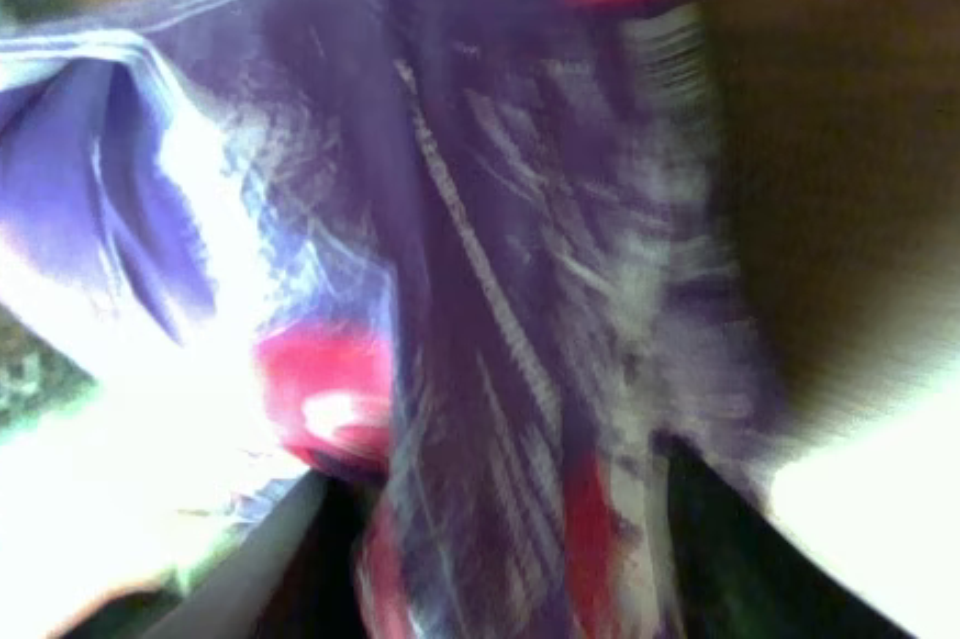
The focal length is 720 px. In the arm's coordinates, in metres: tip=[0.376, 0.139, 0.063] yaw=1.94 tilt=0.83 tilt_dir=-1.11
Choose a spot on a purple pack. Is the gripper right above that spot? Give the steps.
Purple pack: at (374, 137)
Spot straight below the gripper: (775, 294)
Offset right in the image ≈ -0.020 m
Offset up in the image ≈ 0.046 m
Image right, in the arm's axes = (cos(yaw), sin(yaw)) = (cos(1.94), sin(1.94)) = (-0.361, 0.933)
Image up, in the arm's axes = (-sin(yaw), cos(yaw)) = (-0.933, -0.361)
Move = offset right · image right + offset up · image up = -0.020 · (-0.361, 0.933) + 0.046 · (-0.933, -0.361) = (-0.036, -0.035) m
New position = tip + move = (0.376, 0.139) + (-0.036, -0.035) = (0.340, 0.104) m
Distance to move = √((-0.036)² + (-0.035)²) = 0.050 m
Lined up (within 0.02 m)? 0.050 ≥ 0.02, so no
